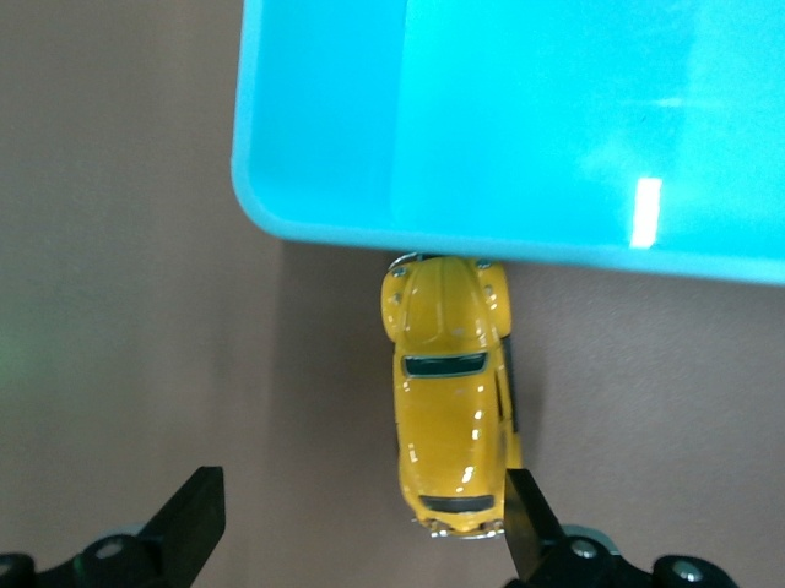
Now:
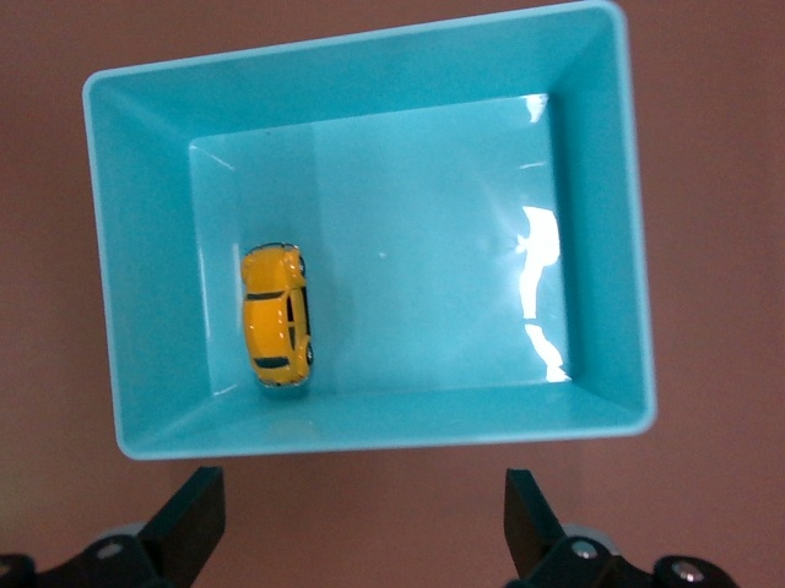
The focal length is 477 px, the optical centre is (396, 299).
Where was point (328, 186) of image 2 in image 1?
out of view
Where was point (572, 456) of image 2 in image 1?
out of view
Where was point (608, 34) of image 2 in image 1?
out of view
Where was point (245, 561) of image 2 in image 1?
[386, 548]
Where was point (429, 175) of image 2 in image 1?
out of view
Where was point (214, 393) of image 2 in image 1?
[393, 205]
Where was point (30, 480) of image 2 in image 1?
[22, 318]
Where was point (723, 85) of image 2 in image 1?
out of view
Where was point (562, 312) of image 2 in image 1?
out of view
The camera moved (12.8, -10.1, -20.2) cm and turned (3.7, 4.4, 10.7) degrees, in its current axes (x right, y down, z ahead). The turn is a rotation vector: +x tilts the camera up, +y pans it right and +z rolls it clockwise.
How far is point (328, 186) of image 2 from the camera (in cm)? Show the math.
In image 1: out of view, so can't triangulate
Depth by eye ≈ 37.5 cm
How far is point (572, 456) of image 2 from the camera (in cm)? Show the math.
In image 1: out of view, so can't triangulate
Depth by eye ≈ 36.6 cm
